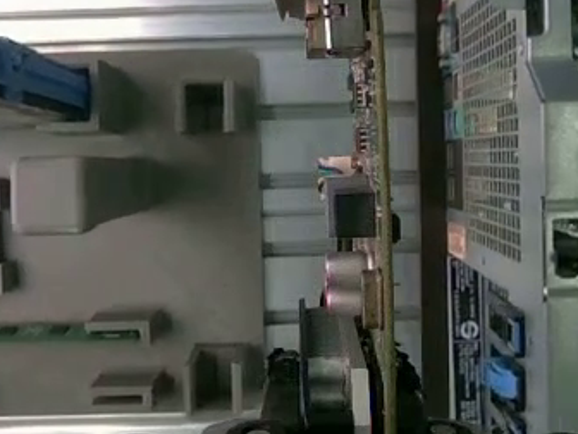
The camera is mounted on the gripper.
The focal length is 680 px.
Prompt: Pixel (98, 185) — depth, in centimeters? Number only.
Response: 27.2

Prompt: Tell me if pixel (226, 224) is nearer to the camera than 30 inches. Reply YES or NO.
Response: YES.

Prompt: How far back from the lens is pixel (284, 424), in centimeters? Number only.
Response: 11.8

